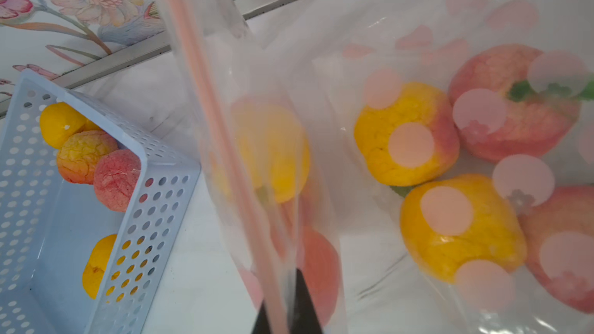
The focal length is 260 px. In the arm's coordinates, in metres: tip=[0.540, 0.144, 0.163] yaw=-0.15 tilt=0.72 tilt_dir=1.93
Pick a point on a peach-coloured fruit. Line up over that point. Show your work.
Peach-coloured fruit: at (542, 118)
Where the gripper would land: (350, 227)
Offset right in the image ≈ 0.109 m
Offset up in the image ≈ 0.067 m
Image right, in the arm's axes = (cos(yaw), sin(yaw)) = (cos(-0.15), sin(-0.15)) = (0.989, -0.149)
Image up, in the arm's axes = (-sin(yaw), cos(yaw)) = (0.149, 0.989)
Move = offset right × image right + offset up × image up = 0.109 × (0.989, -0.149) + 0.067 × (0.149, 0.989) = (0.118, 0.050) m
Goal = tip + move = (0.540, 0.144) + (0.118, 0.050) = (0.658, 0.194) m
Distance to move = √(0.118² + 0.050²) = 0.128 m
Lined up before moving (within 0.02 m)? 0.128 ≥ 0.02, so no
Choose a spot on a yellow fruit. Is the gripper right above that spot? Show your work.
Yellow fruit: at (493, 239)
Where the gripper would land: (350, 227)
Offset right in the image ≈ 0.084 m
Offset up in the image ≈ 0.009 m (measured parallel to the ground, though from here the point appears below the landing spot)
Image right, in the arm's axes = (cos(yaw), sin(yaw)) = (cos(-0.15), sin(-0.15)) = (0.989, -0.149)
Image up, in the arm's axes = (-sin(yaw), cos(yaw)) = (0.149, 0.989)
Move = offset right × image right + offset up × image up = 0.084 × (0.989, -0.149) + 0.009 × (0.149, 0.989) = (0.084, -0.004) m
Goal = tip + move = (0.540, 0.144) + (0.084, -0.004) = (0.624, 0.140) m
Distance to move = √(0.084² + (-0.004)²) = 0.084 m
Lined up (within 0.02 m)? 0.084 ≥ 0.02, so no
